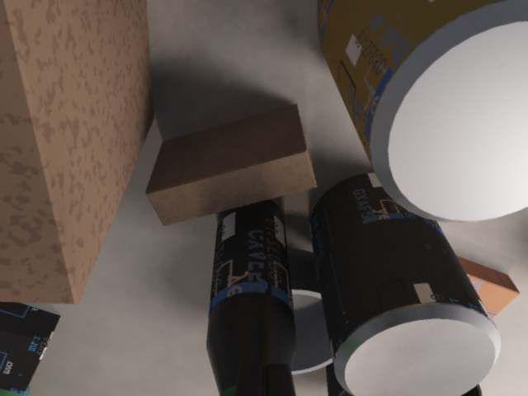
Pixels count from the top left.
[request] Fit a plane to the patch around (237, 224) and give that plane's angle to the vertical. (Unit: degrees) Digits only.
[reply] 0
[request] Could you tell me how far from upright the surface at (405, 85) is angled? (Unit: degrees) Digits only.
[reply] 45
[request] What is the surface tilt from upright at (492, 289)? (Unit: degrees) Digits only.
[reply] 89
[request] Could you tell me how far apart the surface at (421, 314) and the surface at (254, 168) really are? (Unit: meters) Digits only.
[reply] 0.09
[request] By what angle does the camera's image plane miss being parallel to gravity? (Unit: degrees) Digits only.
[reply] 55
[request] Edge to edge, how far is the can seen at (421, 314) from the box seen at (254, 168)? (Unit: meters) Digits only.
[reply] 0.04
